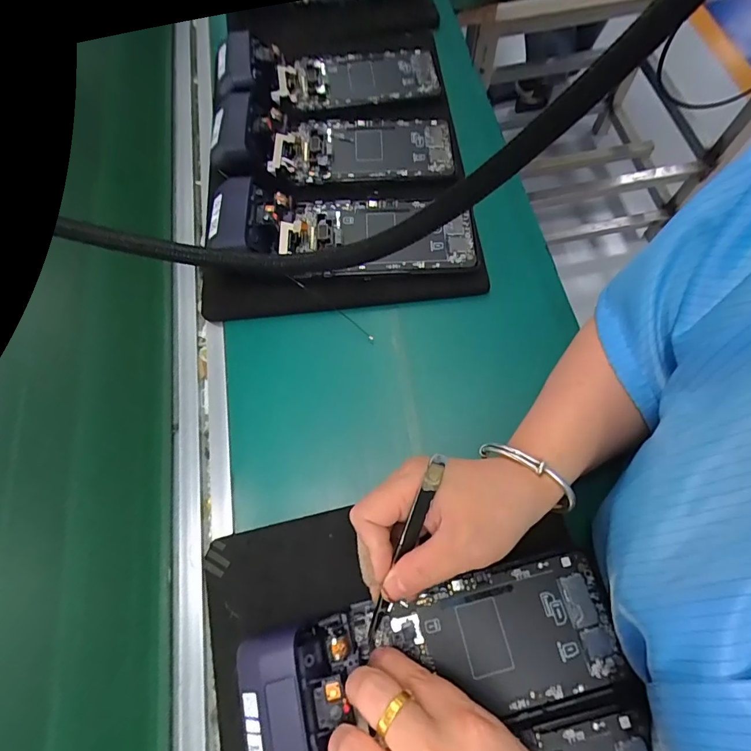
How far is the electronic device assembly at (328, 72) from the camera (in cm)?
48.4
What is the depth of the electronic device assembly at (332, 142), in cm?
42.8
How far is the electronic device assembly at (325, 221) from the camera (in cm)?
38.5
